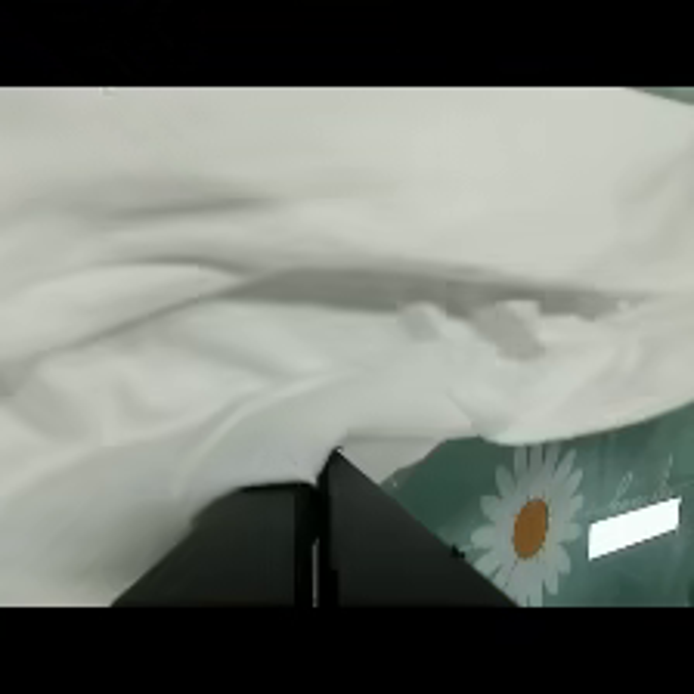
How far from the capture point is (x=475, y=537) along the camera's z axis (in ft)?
1.433

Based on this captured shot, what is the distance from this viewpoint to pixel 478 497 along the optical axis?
0.434m

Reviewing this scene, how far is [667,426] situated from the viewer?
0.577 m

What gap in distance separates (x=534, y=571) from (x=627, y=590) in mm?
135

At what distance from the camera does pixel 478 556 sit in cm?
44.1

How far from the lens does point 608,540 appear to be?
54.0cm

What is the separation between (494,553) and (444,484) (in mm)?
71

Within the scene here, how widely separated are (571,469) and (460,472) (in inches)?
4.57

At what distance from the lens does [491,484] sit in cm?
43.9

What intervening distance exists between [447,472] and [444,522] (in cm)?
2.9

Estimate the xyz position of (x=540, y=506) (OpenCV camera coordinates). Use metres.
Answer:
(0.139, 0.095, 0.477)

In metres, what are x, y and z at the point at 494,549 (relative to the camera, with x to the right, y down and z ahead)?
(0.104, 0.116, 0.450)

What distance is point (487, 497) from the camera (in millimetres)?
440

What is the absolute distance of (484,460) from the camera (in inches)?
17.01

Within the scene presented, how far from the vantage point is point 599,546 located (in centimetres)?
53.2

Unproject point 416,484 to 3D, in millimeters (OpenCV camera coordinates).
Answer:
(50, 67, 398)
